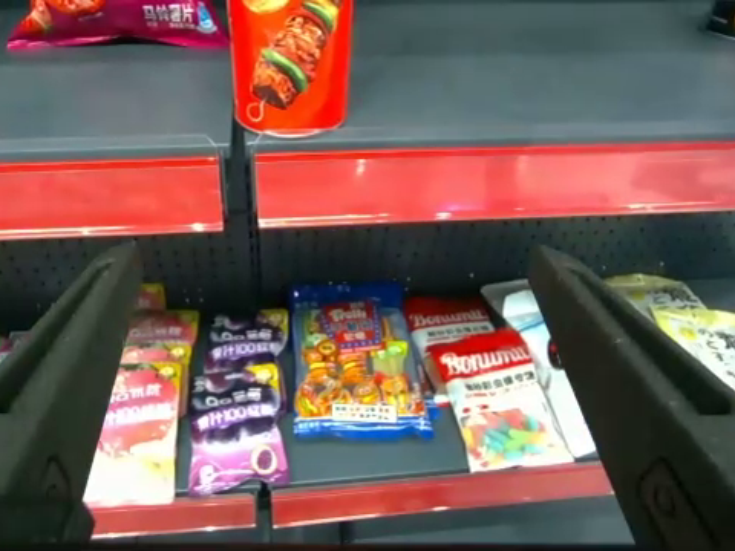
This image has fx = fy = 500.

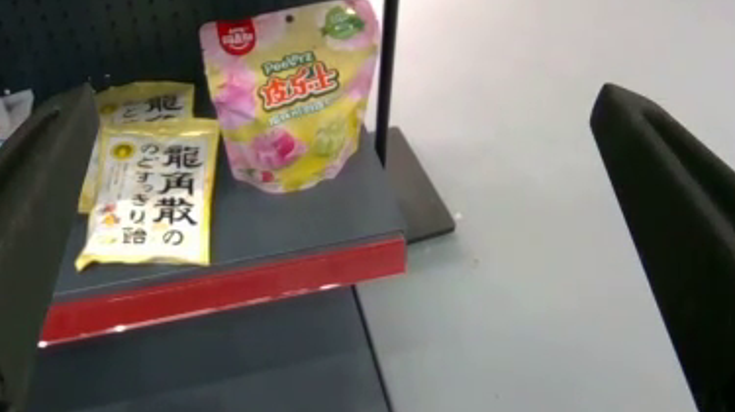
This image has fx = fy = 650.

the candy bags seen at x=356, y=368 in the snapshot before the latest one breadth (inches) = 5.8
